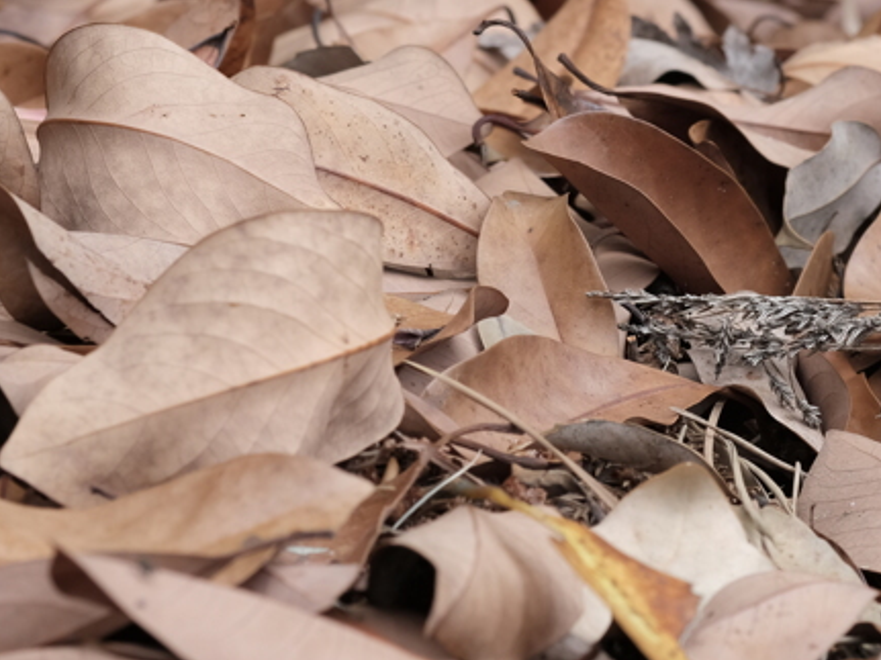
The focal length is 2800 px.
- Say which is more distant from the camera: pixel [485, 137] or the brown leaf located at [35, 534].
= pixel [485, 137]
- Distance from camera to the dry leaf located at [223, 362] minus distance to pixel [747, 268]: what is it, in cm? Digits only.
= -7.7
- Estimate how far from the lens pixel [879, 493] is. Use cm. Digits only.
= 53.4
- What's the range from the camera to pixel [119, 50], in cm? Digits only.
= 55.8
